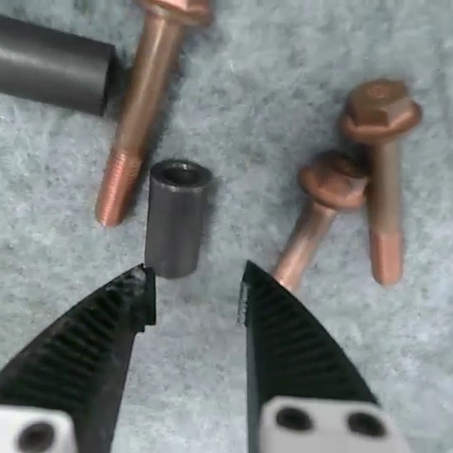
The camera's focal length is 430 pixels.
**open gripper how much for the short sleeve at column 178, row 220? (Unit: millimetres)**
Approximately 20 mm.

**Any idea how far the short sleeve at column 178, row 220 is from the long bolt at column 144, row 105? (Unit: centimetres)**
The distance is about 4 cm.

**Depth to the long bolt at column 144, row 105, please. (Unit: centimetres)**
It's roughly 11 cm from the lens.

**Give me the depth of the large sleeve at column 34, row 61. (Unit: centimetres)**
Depth: 10 cm.

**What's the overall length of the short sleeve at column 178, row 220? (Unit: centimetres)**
I'd put the short sleeve at column 178, row 220 at 4 cm.

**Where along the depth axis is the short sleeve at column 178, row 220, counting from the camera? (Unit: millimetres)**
Somewhere near 130 mm.

